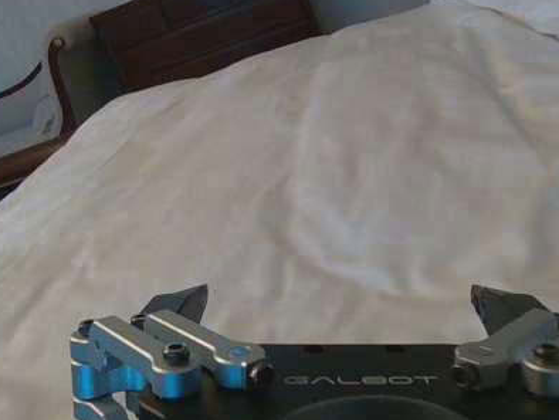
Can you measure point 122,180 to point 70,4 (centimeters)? roughly 302.4 cm
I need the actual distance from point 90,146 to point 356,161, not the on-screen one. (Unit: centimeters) roughly 75.9 cm
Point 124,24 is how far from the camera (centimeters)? roughly 298.1 cm
